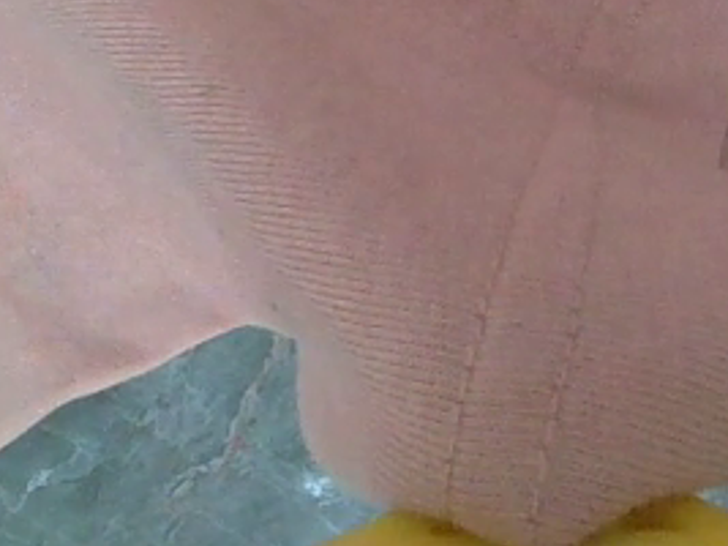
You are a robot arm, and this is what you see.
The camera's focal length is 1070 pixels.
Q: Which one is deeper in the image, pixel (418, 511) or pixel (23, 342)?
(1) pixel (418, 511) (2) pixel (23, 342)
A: (2) pixel (23, 342)
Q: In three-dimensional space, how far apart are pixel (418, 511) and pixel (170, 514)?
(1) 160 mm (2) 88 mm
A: (1) 160 mm
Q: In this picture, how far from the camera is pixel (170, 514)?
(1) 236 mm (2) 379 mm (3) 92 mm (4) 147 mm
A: (1) 236 mm
